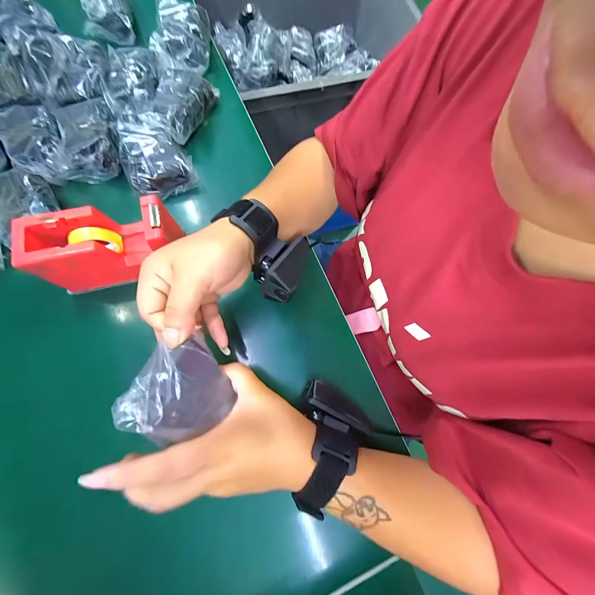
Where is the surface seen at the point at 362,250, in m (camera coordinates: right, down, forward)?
(0.068, -0.049, 0.283)

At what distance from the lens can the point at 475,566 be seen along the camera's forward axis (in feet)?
0.670

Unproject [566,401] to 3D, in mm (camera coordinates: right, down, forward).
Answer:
(140, 54, 141)

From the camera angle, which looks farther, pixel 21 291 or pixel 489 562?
pixel 21 291

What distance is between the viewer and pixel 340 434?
219 mm

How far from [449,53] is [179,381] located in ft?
0.933

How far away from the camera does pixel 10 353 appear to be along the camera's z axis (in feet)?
1.004

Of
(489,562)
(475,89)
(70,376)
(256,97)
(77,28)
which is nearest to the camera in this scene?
(475,89)

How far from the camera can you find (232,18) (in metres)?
0.694

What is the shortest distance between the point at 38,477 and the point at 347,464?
317mm

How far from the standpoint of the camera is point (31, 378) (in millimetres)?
310

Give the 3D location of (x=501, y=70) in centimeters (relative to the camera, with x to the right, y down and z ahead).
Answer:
(12.0, -13.4, 15.9)

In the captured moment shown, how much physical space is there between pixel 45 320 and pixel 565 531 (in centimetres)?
49.5

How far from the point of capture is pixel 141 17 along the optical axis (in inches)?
38.45

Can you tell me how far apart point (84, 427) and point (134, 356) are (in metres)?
0.091

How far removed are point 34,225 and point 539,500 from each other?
1.400 ft

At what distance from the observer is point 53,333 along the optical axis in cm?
32.7

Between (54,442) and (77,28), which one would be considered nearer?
(54,442)

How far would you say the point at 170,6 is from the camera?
38.1cm

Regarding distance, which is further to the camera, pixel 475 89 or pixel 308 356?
pixel 308 356

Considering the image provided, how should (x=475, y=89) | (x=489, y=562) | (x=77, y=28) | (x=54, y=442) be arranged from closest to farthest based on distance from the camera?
(x=475, y=89) → (x=489, y=562) → (x=54, y=442) → (x=77, y=28)

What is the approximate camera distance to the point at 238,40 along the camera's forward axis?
649mm

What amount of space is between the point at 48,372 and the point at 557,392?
468 mm
